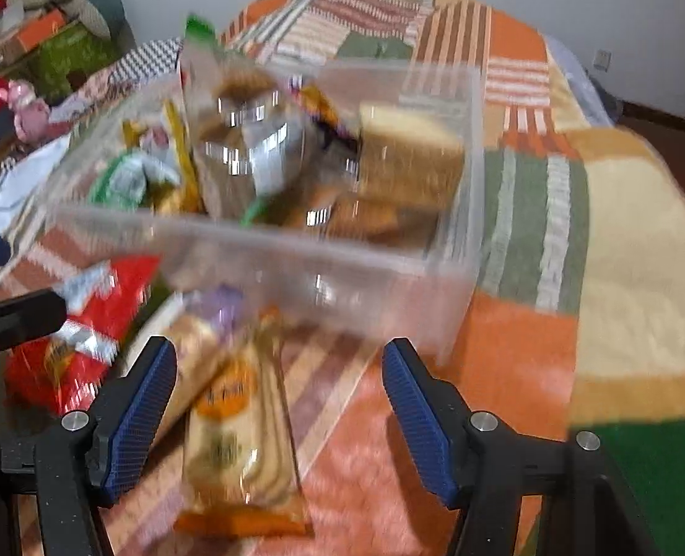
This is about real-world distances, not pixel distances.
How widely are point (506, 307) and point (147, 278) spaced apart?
0.602 feet

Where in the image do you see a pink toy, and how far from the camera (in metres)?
(28, 113), 0.716 metres

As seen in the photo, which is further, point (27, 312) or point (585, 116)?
point (585, 116)

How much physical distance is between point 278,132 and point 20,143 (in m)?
1.103

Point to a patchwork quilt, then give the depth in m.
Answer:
(524, 336), 0.181 m

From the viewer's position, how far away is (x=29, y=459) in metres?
0.055

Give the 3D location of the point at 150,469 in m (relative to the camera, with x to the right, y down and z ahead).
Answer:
(-0.081, 0.087, 0.139)

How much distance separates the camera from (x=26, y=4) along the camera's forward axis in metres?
0.879

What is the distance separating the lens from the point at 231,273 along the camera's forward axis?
17.1 centimetres

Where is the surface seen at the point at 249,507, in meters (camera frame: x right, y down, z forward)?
(-0.030, 0.084, 0.118)

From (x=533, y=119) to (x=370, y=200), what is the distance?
1.174ft

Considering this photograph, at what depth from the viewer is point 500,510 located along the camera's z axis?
5.7 cm

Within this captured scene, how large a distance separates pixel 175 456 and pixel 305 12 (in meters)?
0.634

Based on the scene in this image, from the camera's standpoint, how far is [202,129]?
163 mm

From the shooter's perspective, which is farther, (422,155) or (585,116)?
(585,116)

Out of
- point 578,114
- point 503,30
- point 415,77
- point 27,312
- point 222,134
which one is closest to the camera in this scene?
point 27,312

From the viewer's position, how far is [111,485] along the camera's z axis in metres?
0.057

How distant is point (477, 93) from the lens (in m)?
0.181

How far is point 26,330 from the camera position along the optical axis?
10.3cm
